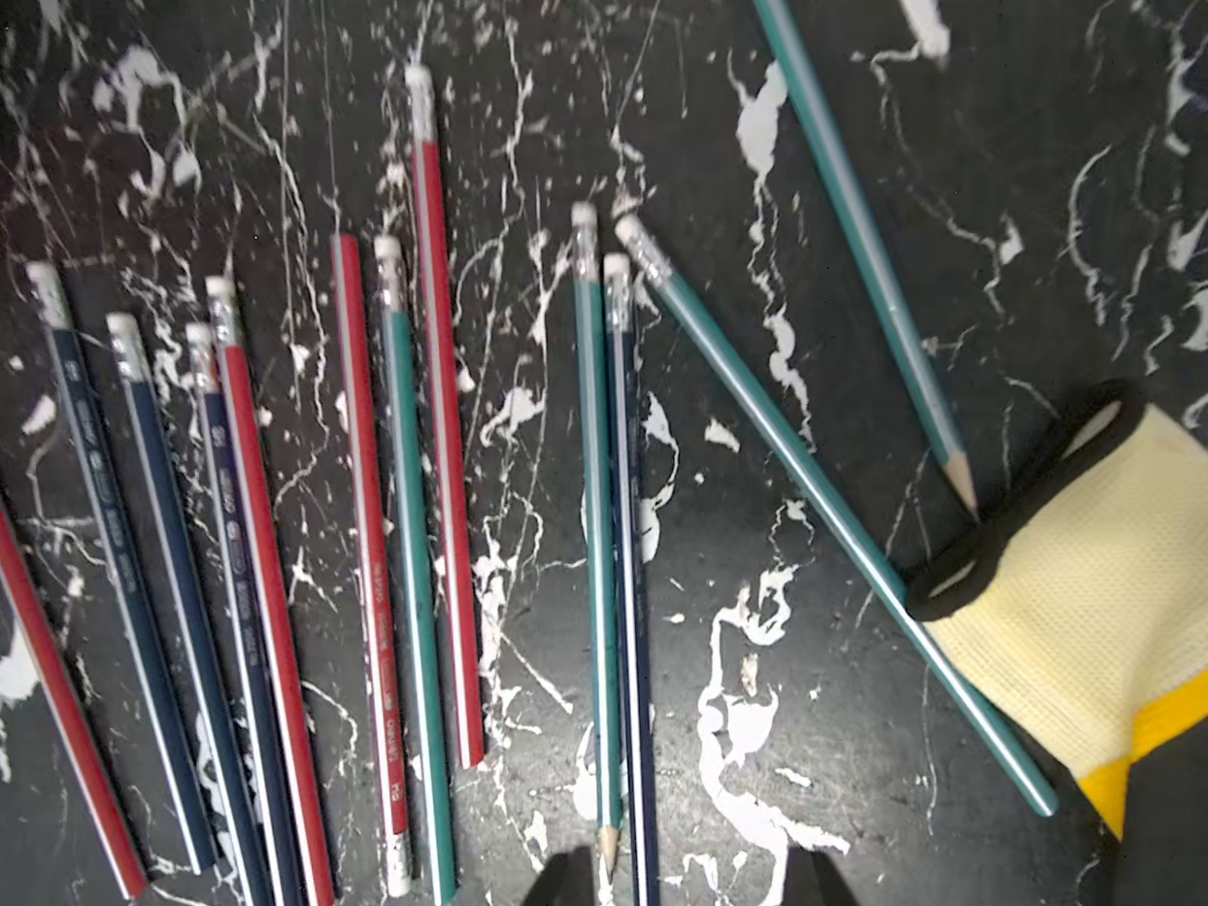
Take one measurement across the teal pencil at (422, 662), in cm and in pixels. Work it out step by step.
Real size ≈ 18.9 cm
Endpoints: (388, 236), (442, 904)
Size in the image = √((442 − 388)² + (904 − 236)²) = 670 px
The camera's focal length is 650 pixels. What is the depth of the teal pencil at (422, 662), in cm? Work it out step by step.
Distance = focal length × real size ÷ size in the image = 650 × 18.9 ÷ 670 = 18.3 cm
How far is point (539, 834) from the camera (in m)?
0.204
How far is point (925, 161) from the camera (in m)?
0.171
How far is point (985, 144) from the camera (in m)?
0.168
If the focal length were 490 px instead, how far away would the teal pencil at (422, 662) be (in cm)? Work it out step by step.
Distance = focal length × real size ÷ size in the image = 490 × 18.9 ÷ 670 = 13.8 cm
